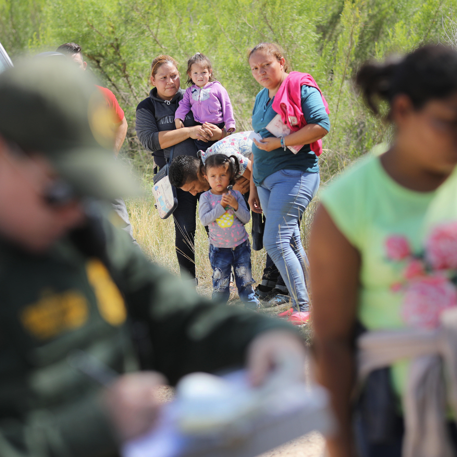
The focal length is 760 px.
- What's the end-to-end length of the young girl in gray shirt @ (227,230)? Roughly is fine.
- 0.9m
- What is the distance between the young girl in gray shirt @ (227,230) and the light blue jeans @ (285,228), measured point to point? Roughly is fine.
- 0.4m
- From the camera, how far is the white paper document @ (281,131)? Roughly is fine.
- 4.2m
